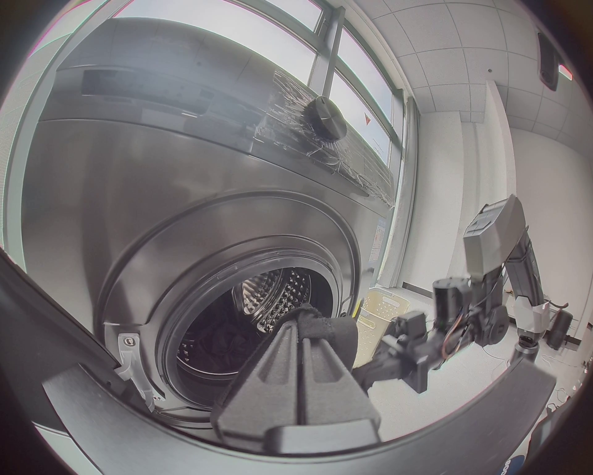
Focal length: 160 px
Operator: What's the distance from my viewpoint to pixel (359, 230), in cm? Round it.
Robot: 29 cm.
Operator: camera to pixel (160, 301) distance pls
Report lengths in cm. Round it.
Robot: 11 cm.
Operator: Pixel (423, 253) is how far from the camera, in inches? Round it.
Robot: 71 in.
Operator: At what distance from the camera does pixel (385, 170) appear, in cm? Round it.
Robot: 32 cm.
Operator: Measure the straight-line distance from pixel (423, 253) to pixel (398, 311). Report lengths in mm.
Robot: 1558 mm.
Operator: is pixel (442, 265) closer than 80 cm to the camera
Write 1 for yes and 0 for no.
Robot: 0
